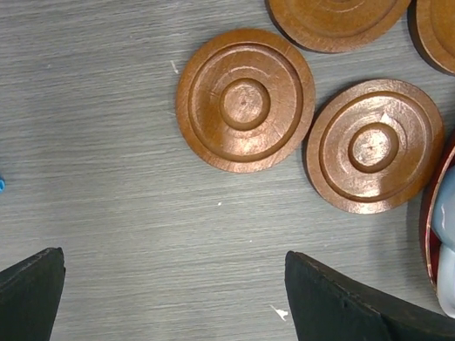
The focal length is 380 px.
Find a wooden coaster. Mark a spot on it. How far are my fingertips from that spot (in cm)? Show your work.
Where the fingertips would meet: pixel (173, 257), depth ≈ 14.9 cm
Wooden coaster: pixel (245, 104), depth ≈ 30.0 cm
Forward = object depth - fingertip depth = 30.0 - 14.9 = 15.1 cm
Right of the fingertips ≈ 5.5 cm
Down from the fingertips ≈ -10.4 cm
Total distance = √(forward² + right² + down²) = √(15.1² + 5.5² + (-10.4)²) = 19.1 cm
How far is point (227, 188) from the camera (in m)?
0.328
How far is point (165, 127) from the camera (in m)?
0.314
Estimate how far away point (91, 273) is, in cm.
36.0
